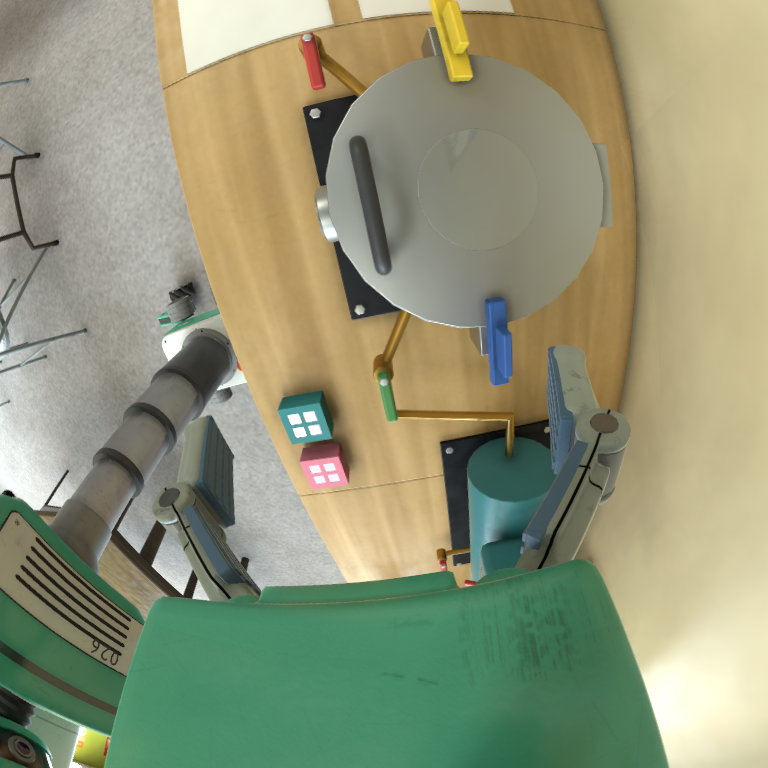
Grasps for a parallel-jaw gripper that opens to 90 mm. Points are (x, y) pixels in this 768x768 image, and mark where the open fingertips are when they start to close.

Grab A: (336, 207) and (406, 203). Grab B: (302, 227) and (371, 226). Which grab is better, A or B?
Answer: A

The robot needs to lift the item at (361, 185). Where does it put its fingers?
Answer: [[347, 209], [394, 200]]

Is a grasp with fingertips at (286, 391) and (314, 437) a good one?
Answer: Yes

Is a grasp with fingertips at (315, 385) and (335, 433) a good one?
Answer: Yes

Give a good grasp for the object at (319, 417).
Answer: [[276, 404], [331, 396]]

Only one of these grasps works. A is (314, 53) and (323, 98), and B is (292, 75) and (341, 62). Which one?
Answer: B

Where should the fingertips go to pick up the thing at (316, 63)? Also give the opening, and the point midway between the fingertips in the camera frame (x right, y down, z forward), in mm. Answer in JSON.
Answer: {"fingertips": [[299, 73], [334, 64]], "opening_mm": 36, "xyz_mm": [-68, -317, 247]}

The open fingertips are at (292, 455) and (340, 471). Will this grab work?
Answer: No

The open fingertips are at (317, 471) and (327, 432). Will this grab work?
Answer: No

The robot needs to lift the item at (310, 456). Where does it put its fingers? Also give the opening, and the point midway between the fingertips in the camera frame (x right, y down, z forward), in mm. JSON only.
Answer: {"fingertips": [[312, 443], [351, 473]], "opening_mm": 89, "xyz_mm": [-84, 124, 564]}

